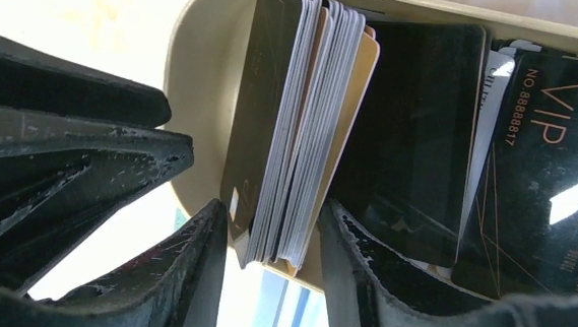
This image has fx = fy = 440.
Operator: How far away does the spot at x=70, y=174 sit from the point where this was shot?
Robot: 10.9 cm.
Operator: Given 8.8 cm, is the spot at x=464, y=78 nearer the camera than that?
Robot: No.
Operator: Find the distance between the spot at x=464, y=78 and the spot at x=119, y=0.
Robot: 16.8 cm.
Operator: How far are the spot at x=244, y=278 and the spot at x=438, y=18 from each other?
Robot: 15.4 cm.
Operator: Tell me if the spot at x=438, y=18 is nearer to the camera than 6 cm.
Robot: No.
Operator: What's farther from the viewpoint: the spot at x=217, y=101 or the spot at x=244, y=278?
Robot: The spot at x=244, y=278.
